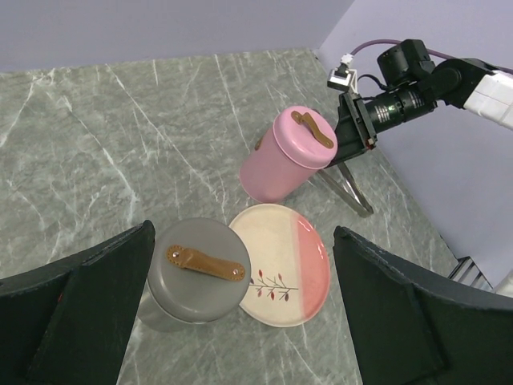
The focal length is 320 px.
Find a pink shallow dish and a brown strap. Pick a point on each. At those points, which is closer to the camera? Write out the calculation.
Pink shallow dish: at (289, 284), depth ≈ 52.6 cm
Brown strap: at (186, 258), depth ≈ 29.8 cm
Compare the depths: 29.8 < 52.6
Answer: brown strap
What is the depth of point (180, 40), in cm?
62.1
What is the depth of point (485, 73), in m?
0.420
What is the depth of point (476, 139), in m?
0.706
